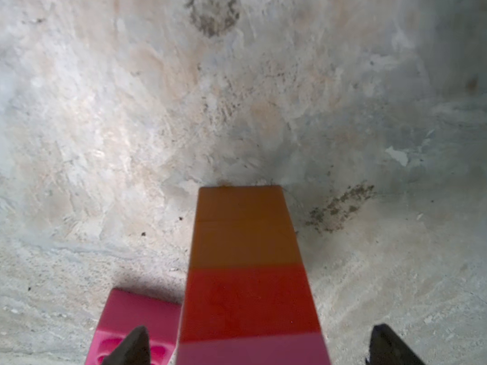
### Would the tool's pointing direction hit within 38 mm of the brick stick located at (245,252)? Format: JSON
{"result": true}

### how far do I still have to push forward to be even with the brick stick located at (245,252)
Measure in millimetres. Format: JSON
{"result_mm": 7}

